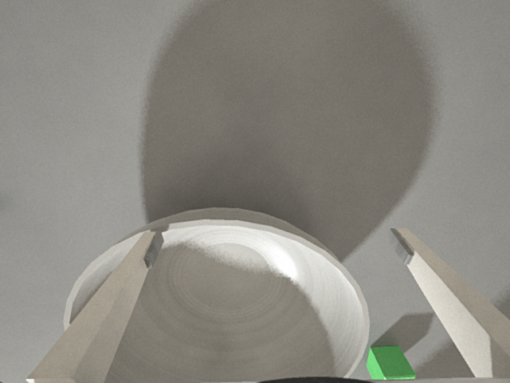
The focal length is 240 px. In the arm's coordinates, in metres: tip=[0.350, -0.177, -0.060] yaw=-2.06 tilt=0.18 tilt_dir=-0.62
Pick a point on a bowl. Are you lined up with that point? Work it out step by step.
Bowl: at (233, 303)
Going straight down, the gripper lands at: (275, 231)
Gap right in the picture ≈ -0.028 m
Gap up in the picture ≈ -0.107 m
Picture right, in the arm's axes = (cos(yaw), sin(yaw)) = (cos(-2.06), sin(-2.06)) = (-0.470, -0.883)
Picture up, in the arm's axes = (-sin(yaw), cos(yaw)) = (0.883, -0.470)
Move = gap right × picture right + gap up × picture up = -0.028 × (-0.470, -0.883) + (-0.107) × (0.883, -0.470) = (-0.081, 0.075) m
New position = tip + move = (0.350, -0.177) + (-0.081, 0.075) = (0.269, -0.102) m
Length of the move = √((-0.081)² + 0.075²) = 0.110 m
Lined up (within 0.02 m)? 0.110 ≥ 0.02, so no
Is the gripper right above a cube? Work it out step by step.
Cube: at (389, 364)
Going straight down, the gripper lands at: (275, 231)
Gap right in the picture ≈ 0.115 m
Gap up in the picture ≈ -0.176 m
Picture right, in the arm's axes = (cos(yaw), sin(yaw)) = (cos(-2.06), sin(-2.06)) = (-0.470, -0.883)
Picture up, in the arm's axes = (-sin(yaw), cos(yaw)) = (0.883, -0.470)
Move = gap right × picture right + gap up × picture up = 0.115 × (-0.470, -0.883) + (-0.176) × (0.883, -0.470) = (-0.209, -0.019) m
New position = tip + move = (0.350, -0.177) + (-0.209, -0.019) = (0.141, -0.196) m
Length of the move = √((-0.209)² + (-0.019)²) = 0.210 m
Lined up (within 0.02 m)? 0.210 ≥ 0.02, so no
